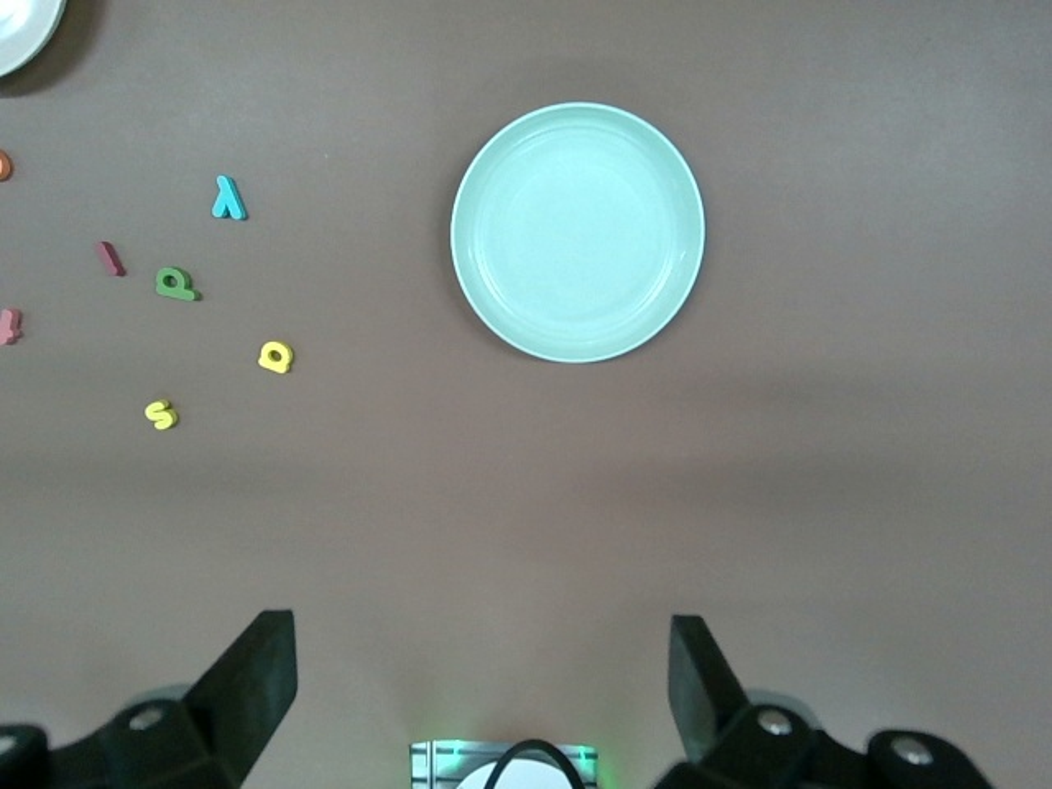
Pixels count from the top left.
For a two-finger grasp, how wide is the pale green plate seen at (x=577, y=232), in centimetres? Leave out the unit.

20.0

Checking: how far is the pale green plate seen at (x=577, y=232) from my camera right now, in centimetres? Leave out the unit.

51.7

